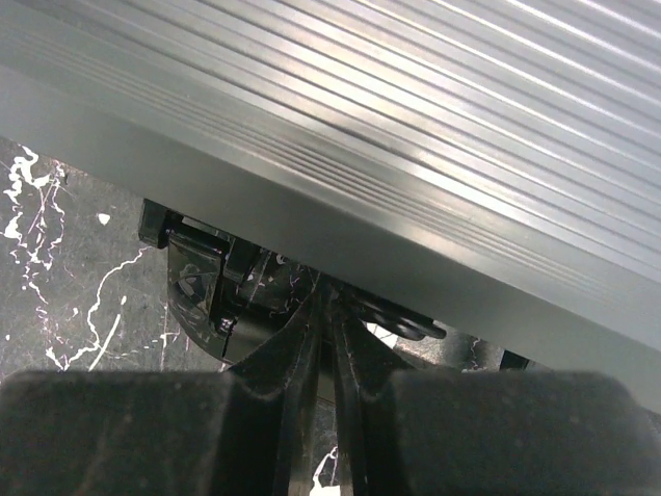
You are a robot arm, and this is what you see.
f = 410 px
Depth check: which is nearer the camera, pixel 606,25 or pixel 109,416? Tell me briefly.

Pixel 109,416, I think.

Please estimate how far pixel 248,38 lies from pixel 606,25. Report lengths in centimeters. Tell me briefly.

They're about 5 cm apart.

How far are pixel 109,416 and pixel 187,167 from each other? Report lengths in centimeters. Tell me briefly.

I get 4 cm.

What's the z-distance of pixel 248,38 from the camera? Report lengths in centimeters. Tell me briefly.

6 cm or so.

